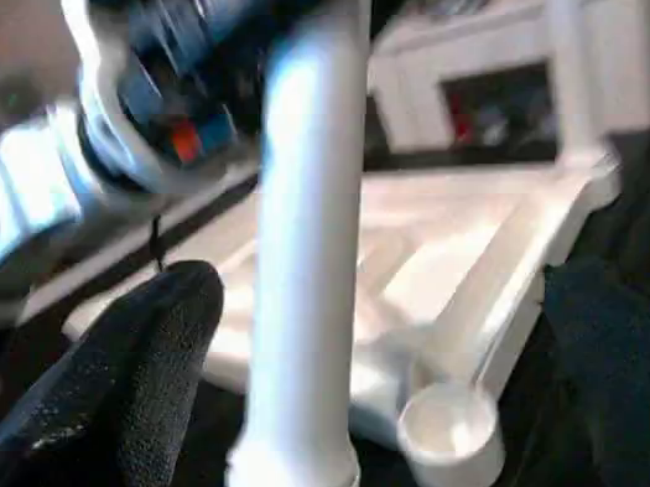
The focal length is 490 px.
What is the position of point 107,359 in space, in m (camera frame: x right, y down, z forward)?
(-0.030, 0.016, 0.069)

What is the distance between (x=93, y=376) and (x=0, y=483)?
1.5cm

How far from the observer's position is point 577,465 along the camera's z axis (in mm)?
302

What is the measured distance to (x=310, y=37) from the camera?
0.606 ft

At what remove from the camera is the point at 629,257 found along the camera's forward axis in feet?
1.496

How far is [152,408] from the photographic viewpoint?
7.3 cm

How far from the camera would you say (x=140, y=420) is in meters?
0.069

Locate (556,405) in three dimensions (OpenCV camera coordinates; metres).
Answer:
(0.166, 0.117, 0.344)

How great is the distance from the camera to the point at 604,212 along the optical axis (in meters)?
0.533

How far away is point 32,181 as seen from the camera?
24.8 centimetres

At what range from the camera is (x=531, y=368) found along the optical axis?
0.377 m

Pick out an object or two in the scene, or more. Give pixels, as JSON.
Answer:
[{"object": "round corner socket", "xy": [452, 439]}]
